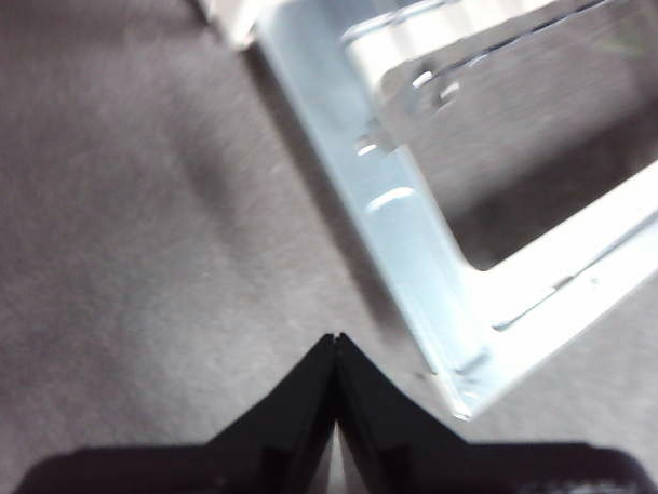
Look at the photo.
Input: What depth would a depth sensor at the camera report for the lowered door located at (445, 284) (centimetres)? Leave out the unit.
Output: 18.0
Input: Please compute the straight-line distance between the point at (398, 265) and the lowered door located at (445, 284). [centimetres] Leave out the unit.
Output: 2.1
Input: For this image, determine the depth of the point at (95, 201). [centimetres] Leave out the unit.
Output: 18.9
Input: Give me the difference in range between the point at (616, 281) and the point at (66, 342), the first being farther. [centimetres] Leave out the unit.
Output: 2.9
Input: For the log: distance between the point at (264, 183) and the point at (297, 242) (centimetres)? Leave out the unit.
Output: 2.9
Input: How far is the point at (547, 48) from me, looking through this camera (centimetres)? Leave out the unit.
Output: 27.0
